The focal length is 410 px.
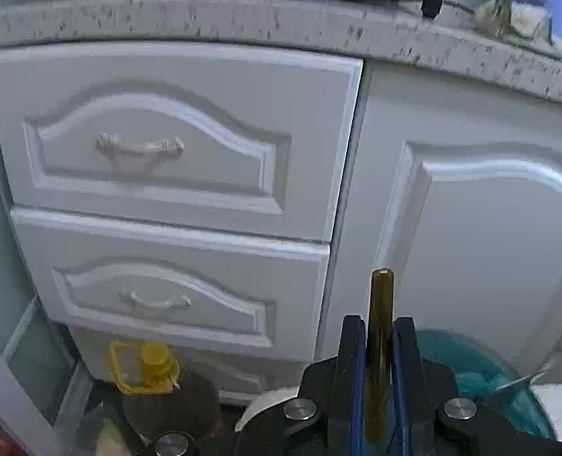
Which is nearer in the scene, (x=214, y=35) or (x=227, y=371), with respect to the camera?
(x=214, y=35)

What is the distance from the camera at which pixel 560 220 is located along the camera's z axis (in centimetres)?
45.4

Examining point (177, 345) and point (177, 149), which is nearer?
point (177, 149)

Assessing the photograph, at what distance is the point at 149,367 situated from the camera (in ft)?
1.69

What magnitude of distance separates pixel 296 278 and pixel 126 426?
1.686 feet

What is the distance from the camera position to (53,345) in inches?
27.68

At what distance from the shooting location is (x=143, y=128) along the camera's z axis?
1.398ft

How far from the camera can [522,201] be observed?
44.7cm

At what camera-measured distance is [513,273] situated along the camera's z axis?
51.4cm

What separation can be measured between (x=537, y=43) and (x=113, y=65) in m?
0.47

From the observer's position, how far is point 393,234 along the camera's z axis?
49.7 cm

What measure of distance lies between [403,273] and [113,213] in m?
0.39

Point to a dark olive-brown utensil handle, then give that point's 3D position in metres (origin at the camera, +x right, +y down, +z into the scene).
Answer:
[381,331], at (0.027, 0.029, 0.109)

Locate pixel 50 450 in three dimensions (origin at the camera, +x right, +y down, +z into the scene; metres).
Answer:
(-0.470, 0.408, 0.619)

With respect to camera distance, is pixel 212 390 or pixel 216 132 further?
pixel 212 390

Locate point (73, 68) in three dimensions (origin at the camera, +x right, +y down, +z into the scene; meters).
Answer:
(-0.238, -0.170, 0.391)

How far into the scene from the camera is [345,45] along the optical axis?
35.8 cm

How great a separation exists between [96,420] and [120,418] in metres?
0.06
